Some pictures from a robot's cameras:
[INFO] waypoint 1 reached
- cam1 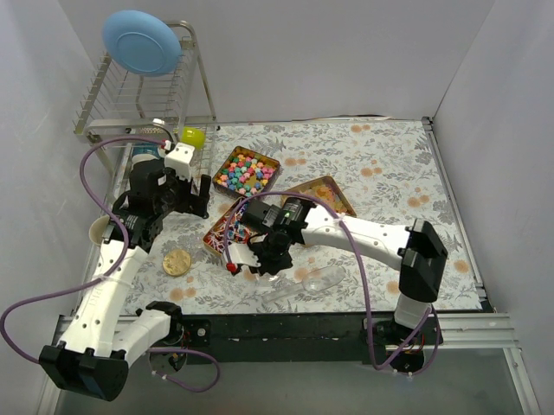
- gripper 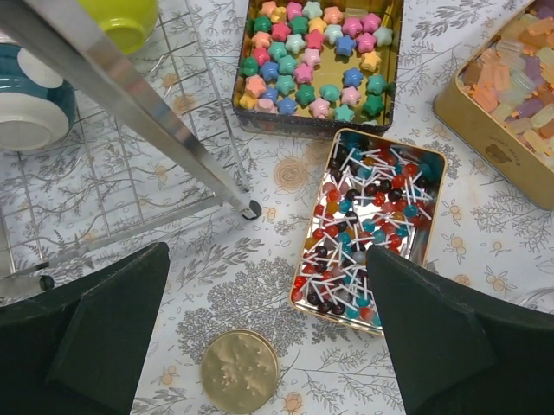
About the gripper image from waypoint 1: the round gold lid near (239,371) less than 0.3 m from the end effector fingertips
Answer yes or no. yes
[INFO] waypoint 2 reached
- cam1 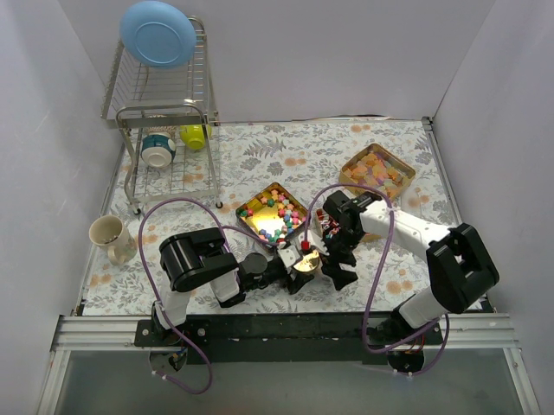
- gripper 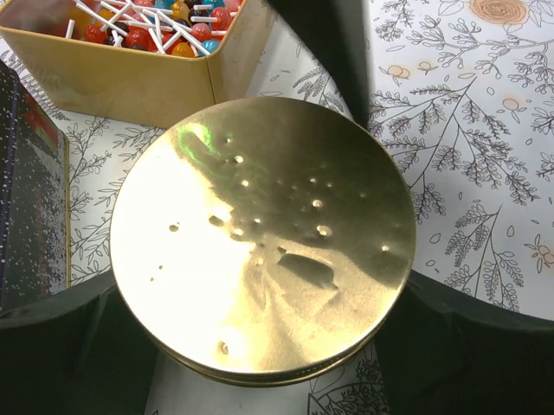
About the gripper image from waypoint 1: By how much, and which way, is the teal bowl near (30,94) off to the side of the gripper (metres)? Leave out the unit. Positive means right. -0.224
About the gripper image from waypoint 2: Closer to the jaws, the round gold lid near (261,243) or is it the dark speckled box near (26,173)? round gold lid
